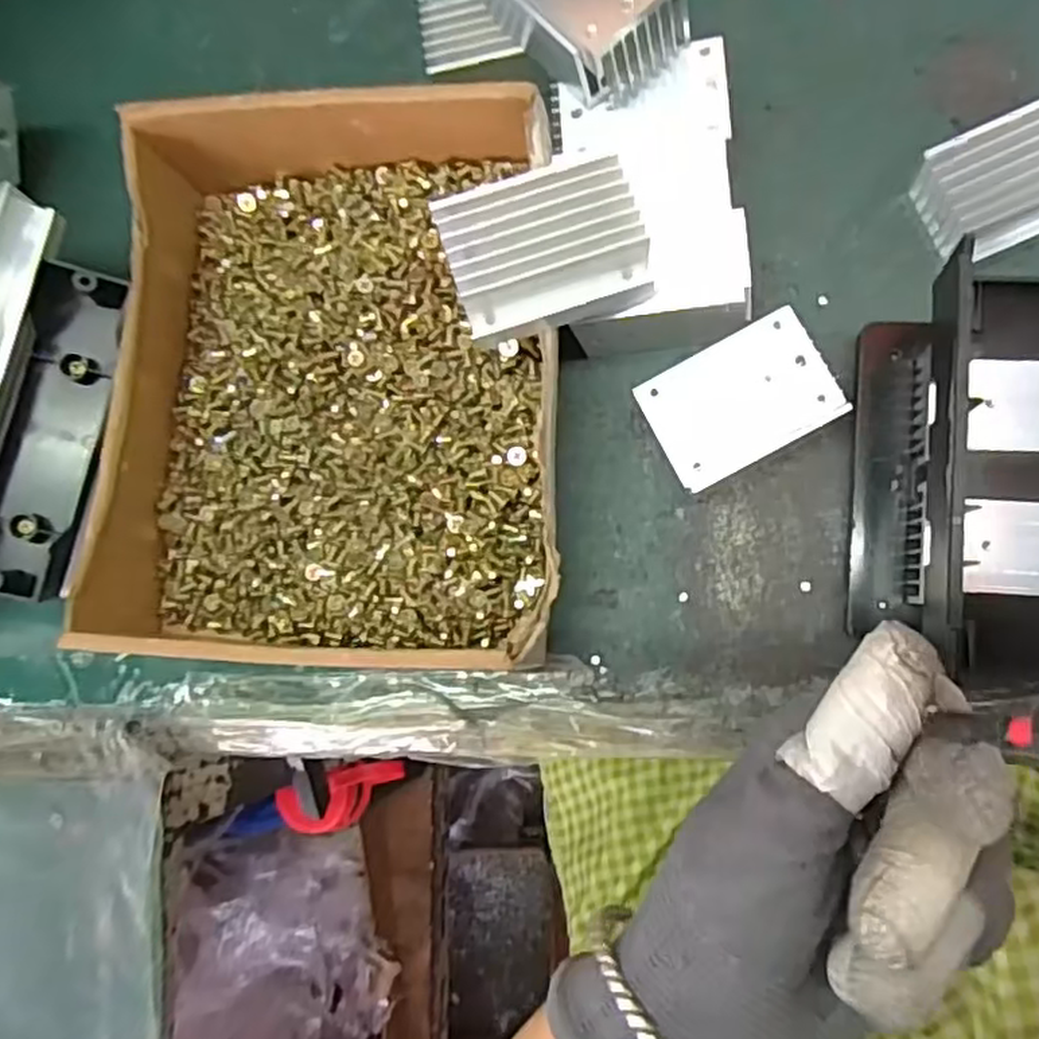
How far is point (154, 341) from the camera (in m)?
0.288
